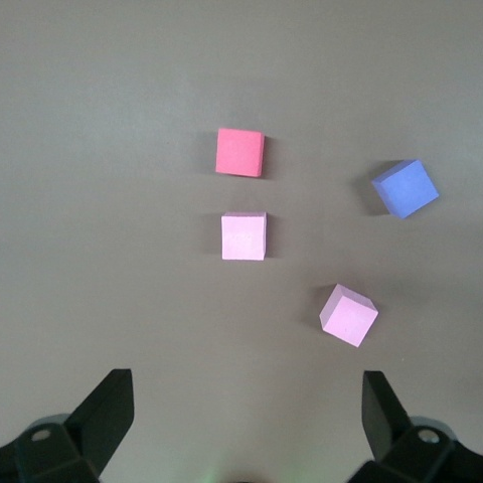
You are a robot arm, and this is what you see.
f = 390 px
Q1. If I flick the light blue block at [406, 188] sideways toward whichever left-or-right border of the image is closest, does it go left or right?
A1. right

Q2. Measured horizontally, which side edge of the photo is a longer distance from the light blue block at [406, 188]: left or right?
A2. left

